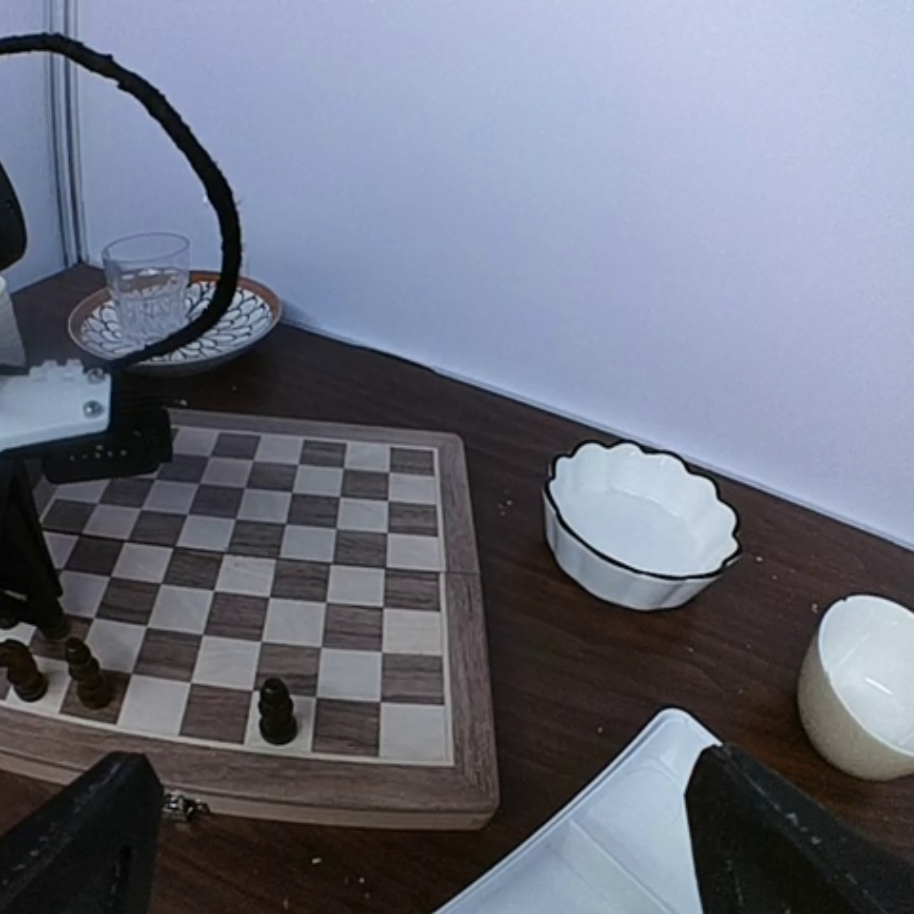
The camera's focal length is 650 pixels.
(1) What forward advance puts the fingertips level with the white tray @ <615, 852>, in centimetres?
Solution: I'd say 9.5 cm.
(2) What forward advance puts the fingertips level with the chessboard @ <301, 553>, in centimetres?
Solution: I'd say 24.7 cm.
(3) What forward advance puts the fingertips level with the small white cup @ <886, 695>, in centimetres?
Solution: I'd say 16.0 cm.
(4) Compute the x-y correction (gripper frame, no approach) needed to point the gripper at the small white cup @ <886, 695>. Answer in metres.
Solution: Shift 0.291 m right and 0.176 m down.
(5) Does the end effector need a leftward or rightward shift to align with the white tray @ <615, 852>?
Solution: The white tray @ <615, 852>? right.
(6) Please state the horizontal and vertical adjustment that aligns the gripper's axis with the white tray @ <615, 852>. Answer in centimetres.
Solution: In the gripper frame, pointing the fingers straight at the white tray @ <615, 852> calls for a shift of 9.2 cm right and 18.6 cm down.
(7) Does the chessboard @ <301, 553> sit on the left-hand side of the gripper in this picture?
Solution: yep
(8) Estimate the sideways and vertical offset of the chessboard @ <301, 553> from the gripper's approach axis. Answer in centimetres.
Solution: It's 6.7 cm left and 11.2 cm down in the gripper's frame.
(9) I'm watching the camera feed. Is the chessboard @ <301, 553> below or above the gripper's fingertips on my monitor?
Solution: The chessboard @ <301, 553> appears above the gripper's fingertips in the image.
